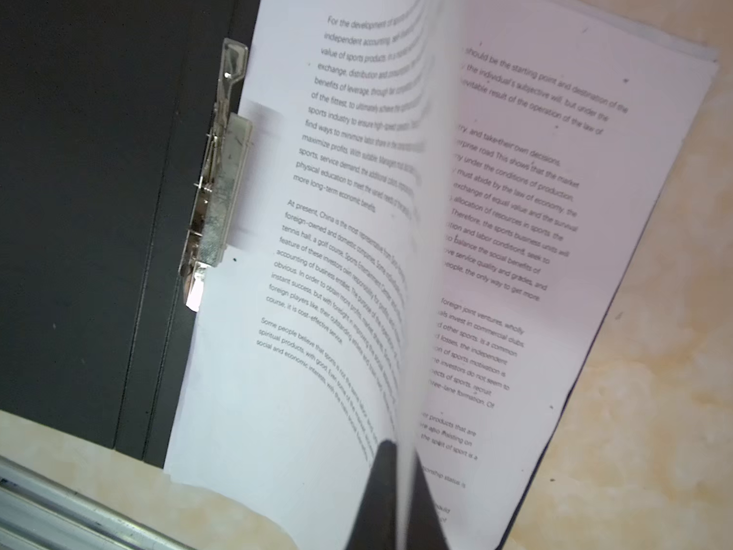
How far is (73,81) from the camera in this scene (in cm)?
18.3

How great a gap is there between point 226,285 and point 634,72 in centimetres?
23.6

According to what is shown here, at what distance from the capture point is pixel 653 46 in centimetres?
14.6

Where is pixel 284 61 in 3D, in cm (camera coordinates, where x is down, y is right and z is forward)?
(-10.1, -4.1, 16.7)

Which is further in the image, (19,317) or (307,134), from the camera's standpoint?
(19,317)

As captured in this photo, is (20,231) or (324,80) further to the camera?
(20,231)

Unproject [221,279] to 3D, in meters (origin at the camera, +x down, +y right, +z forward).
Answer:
(0.002, -0.080, 0.190)

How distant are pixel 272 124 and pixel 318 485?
0.198 m

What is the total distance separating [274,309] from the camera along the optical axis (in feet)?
0.618

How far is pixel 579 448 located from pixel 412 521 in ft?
0.575

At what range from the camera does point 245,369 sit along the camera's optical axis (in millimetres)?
198

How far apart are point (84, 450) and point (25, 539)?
84 mm

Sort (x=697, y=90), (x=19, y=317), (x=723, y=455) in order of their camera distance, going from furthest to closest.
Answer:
(x=19, y=317), (x=723, y=455), (x=697, y=90)

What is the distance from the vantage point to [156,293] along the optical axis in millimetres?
200

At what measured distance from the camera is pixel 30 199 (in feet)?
0.653

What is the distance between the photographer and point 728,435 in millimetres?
172

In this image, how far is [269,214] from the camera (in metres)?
0.180

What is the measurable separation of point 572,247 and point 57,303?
0.979 feet

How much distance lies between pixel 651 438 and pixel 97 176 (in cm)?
34.5

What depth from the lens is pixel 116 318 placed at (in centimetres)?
20.7

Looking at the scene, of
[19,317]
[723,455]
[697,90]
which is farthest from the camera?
[19,317]

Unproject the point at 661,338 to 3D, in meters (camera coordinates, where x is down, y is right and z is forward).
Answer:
(0.033, 0.165, 0.168)
